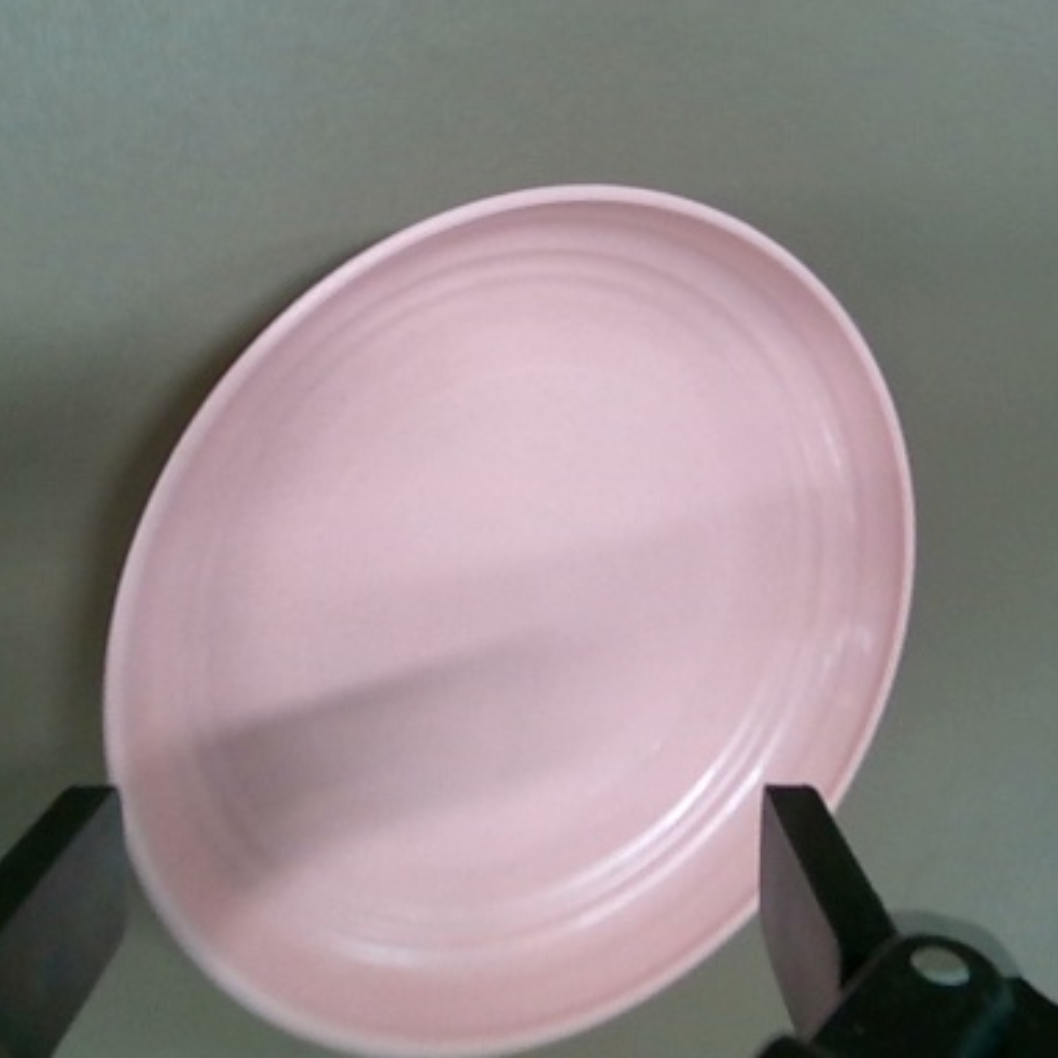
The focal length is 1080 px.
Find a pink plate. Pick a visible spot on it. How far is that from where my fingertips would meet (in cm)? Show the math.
Where the fingertips would meet: pixel (445, 809), depth: about 16.4 cm
Pink plate: pixel (519, 563), depth: about 25.3 cm
Forward = object depth - fingertip depth = 25.3 - 16.4 = 8.9 cm
Right of the fingertips: about 1.2 cm
Down from the fingertips: about -2.4 cm
Straight-line distance = sqrt(forward^2 + right^2 + down^2) = sqrt(8.9^2 + 1.2^2 + (-2.4)^2) = 9.3 cm
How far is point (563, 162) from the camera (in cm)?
24.4
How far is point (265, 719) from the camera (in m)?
0.231
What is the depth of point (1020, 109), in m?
0.304
